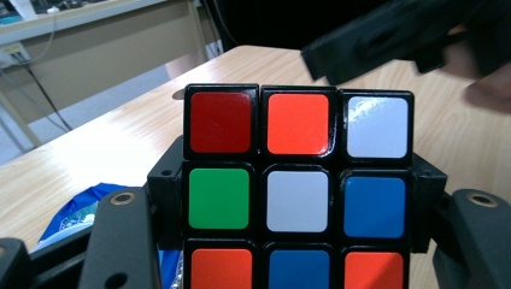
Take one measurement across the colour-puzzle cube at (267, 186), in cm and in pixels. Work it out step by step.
Physical size: about 6.4 cm
Opposite edges: (178, 186), (412, 186)
Apparent size = 412 - 178 = 234 px
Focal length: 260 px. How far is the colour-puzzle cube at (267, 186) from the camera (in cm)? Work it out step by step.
Distance = focal length * physical size / apparent size = 260 * 6.4 / 234 = 7.1 cm
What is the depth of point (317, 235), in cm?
7.2
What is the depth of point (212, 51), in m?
1.875
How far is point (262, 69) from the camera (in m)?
0.511
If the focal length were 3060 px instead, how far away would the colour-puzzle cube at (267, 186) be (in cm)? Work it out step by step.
Distance = focal length * physical size / apparent size = 3060 * 6.4 / 234 = 83.7 cm
